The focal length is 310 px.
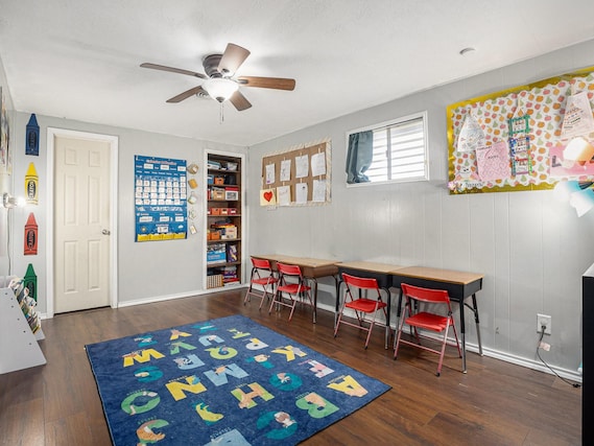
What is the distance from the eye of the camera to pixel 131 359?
8.75 feet

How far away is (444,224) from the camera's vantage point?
10.3 ft

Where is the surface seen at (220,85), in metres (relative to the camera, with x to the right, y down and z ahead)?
(-0.61, -1.10, 2.49)

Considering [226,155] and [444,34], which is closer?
[444,34]

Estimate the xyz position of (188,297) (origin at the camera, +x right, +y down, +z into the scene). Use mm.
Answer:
(-1723, 1170, 4895)

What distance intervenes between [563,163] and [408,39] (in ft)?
4.98

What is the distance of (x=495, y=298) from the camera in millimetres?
2844

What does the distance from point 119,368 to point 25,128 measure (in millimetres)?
3193

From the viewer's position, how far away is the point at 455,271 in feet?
10.0

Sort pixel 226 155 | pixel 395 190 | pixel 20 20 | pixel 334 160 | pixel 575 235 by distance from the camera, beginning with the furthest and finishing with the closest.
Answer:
pixel 226 155 > pixel 334 160 > pixel 395 190 > pixel 575 235 > pixel 20 20

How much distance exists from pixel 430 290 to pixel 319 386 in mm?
1144

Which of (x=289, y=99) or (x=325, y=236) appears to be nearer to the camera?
(x=289, y=99)

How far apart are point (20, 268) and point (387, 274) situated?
424 centimetres

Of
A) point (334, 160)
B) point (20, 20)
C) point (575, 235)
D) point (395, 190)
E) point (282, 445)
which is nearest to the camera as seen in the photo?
point (282, 445)

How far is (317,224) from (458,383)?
251cm

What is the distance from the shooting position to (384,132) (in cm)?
367

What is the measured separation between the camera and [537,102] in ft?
8.60

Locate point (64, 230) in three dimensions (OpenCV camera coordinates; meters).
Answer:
(-3.08, 0.10, 4.02)

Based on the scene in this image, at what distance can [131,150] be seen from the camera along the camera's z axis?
14.6 feet

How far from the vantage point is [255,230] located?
5.55 m

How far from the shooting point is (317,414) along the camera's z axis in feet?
6.47

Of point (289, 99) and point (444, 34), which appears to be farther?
point (289, 99)

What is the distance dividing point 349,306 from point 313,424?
4.60 feet
